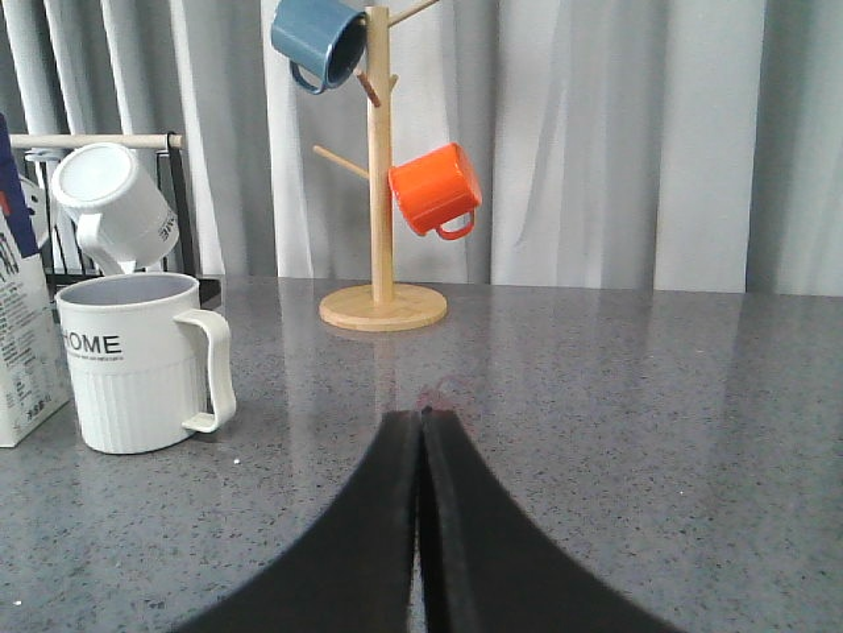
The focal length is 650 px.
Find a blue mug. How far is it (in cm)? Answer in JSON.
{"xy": [320, 33], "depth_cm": 58.6}
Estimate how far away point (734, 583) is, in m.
0.291
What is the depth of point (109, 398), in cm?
39.1
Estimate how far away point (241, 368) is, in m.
0.534
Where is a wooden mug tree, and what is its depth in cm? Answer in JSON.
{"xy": [378, 306], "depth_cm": 65.5}
